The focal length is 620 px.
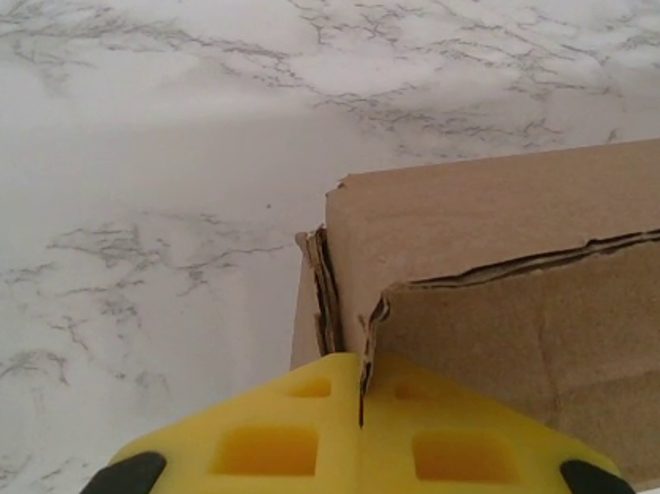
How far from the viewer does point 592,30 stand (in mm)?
349

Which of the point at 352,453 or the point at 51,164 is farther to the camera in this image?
the point at 51,164

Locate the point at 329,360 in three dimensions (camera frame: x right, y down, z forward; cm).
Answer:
(0.0, 1.6, 8.9)

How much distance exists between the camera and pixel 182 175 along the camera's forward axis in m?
0.29

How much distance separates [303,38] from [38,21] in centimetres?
13.9

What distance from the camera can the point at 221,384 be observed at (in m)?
0.26

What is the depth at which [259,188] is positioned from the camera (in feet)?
0.95

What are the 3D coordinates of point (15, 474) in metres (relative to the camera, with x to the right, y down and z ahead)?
(-0.115, 0.083, 0.237)

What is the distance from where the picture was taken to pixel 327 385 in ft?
0.27

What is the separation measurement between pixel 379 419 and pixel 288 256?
207 mm

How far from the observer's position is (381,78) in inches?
12.70

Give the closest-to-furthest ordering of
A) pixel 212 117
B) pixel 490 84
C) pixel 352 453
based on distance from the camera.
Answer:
pixel 352 453 → pixel 212 117 → pixel 490 84

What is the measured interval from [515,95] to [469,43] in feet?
0.14

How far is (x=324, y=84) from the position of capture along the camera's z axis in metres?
0.32

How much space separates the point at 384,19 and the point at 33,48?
7.30 inches

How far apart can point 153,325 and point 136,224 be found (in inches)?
1.88

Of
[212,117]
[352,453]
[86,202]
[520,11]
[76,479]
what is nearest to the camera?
[352,453]

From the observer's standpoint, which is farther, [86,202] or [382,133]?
[382,133]

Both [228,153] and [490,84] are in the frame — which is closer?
[228,153]

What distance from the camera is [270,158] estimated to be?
29.8 centimetres

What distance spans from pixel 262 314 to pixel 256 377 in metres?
0.03

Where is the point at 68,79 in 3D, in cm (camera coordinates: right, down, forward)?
(-13.0, -8.4, 30.7)

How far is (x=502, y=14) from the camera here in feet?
1.14
